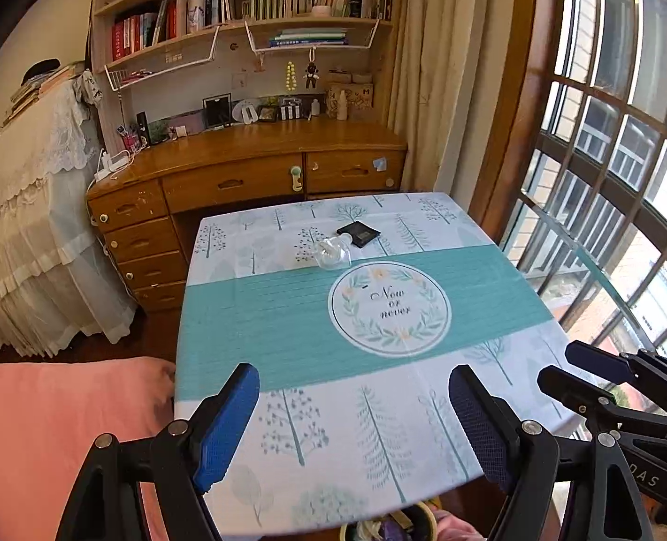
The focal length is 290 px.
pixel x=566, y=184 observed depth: 59.7 cm
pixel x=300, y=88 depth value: 118.7 cm
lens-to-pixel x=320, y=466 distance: 29.5 cm
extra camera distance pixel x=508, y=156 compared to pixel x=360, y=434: 40.6 cm
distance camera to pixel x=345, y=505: 25.6 cm
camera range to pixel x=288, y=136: 100.5 cm
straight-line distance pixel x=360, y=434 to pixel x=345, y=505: 9.7 cm
